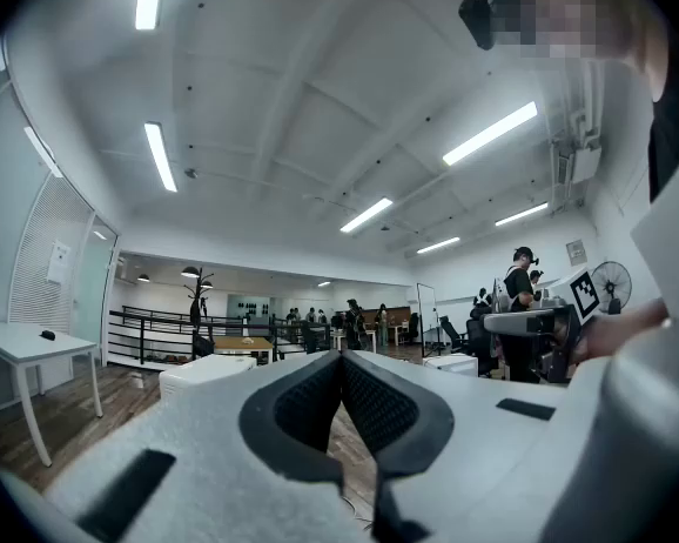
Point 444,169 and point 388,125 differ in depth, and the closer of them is point 388,125.
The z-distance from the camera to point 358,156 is 2.7 meters.
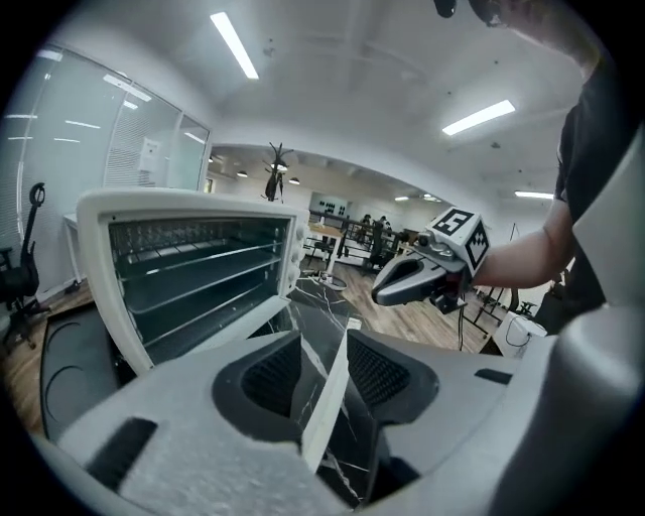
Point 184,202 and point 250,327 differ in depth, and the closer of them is point 184,202.
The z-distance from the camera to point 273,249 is 0.4 meters.
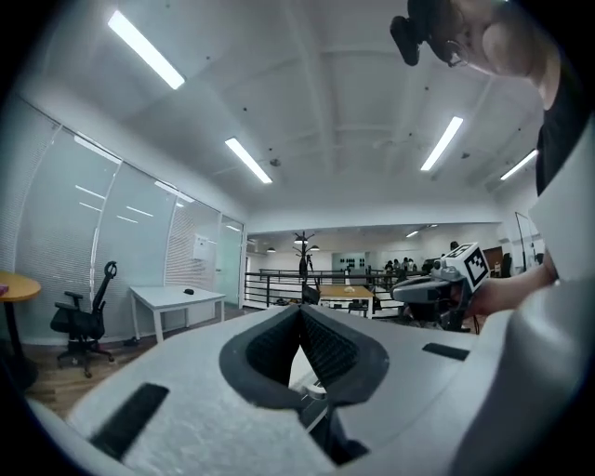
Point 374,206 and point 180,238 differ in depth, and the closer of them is point 180,238.
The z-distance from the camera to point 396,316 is 2.5 meters.
